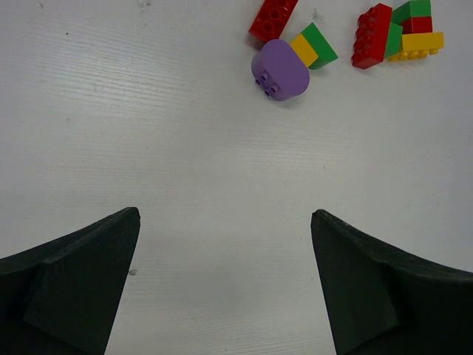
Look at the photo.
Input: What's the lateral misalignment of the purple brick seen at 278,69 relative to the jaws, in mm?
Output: Right by 50 millimeters.
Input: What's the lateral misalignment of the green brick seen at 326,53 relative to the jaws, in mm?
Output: Right by 104 millimeters.
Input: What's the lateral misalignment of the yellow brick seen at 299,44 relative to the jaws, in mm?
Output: Right by 73 millimeters.
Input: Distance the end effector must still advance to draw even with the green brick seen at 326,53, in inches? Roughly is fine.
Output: 9 inches.
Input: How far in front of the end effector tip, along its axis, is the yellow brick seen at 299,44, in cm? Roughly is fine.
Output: 22 centimeters.
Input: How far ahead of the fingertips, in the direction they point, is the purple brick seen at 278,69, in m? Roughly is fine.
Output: 0.19 meters.
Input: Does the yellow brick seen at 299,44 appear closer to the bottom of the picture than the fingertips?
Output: No.
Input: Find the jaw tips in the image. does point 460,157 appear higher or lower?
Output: Higher.
